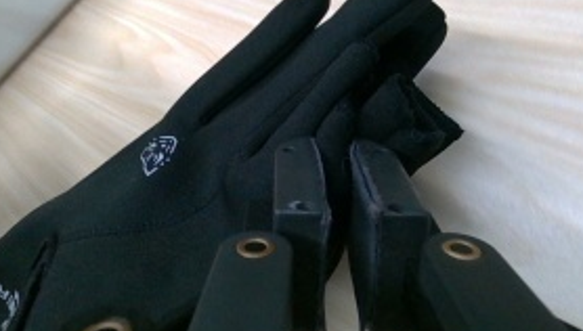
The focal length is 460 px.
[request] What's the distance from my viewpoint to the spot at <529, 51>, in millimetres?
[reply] ~176 millimetres
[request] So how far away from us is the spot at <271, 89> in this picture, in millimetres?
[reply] ~129 millimetres
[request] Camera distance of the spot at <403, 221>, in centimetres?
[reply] ~7.1 centimetres
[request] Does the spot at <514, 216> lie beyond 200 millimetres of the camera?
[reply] No
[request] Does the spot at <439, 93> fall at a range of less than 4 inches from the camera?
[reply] No
